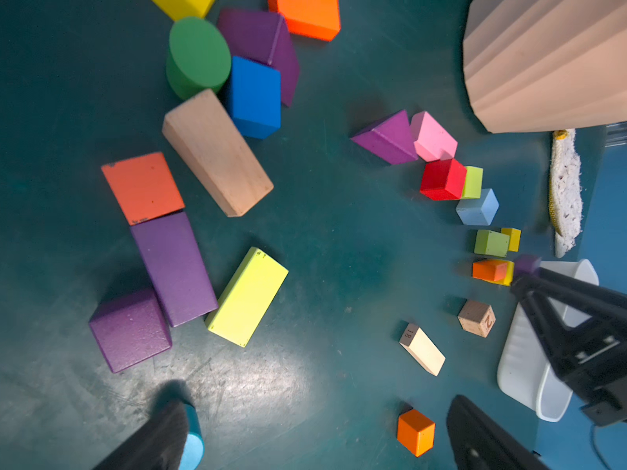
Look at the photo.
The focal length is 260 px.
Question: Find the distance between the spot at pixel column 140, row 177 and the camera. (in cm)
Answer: ~14.4 centimeters

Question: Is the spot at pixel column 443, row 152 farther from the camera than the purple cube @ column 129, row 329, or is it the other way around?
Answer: The spot at pixel column 443, row 152

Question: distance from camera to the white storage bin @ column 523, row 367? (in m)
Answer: ~0.384 meters

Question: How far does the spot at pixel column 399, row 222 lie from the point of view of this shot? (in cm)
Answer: ~27.1 centimeters

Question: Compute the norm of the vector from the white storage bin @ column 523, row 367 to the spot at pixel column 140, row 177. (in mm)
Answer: ~524 millimeters

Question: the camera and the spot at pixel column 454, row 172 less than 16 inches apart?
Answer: Yes

